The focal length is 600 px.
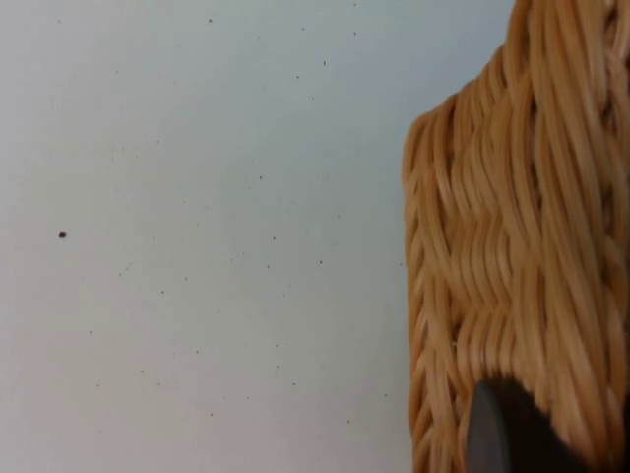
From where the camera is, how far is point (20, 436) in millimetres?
203

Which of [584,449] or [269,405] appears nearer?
[584,449]

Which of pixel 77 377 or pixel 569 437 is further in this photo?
pixel 77 377

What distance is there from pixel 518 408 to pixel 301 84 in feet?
0.591

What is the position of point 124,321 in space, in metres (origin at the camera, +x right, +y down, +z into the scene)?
(-0.072, 0.028, 0.226)

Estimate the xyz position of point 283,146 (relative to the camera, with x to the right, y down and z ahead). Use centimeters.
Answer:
(-1.4, -4.1, 24.7)

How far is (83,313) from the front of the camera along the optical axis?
0.722 ft

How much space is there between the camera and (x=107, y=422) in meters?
0.217

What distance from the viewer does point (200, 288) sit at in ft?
0.790

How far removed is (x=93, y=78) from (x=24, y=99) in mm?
27

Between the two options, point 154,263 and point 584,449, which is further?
point 154,263

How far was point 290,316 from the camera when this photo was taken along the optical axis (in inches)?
9.48

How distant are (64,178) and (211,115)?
0.062 meters

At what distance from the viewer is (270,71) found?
251 millimetres

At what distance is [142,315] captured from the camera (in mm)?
229

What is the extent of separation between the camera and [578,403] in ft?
0.284

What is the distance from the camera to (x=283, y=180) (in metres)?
0.245

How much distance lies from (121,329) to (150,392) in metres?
0.026

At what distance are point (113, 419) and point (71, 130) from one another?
0.109 metres

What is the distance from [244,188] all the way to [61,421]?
0.354 feet

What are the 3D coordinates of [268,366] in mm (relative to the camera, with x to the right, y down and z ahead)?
(-20, 47, 241)
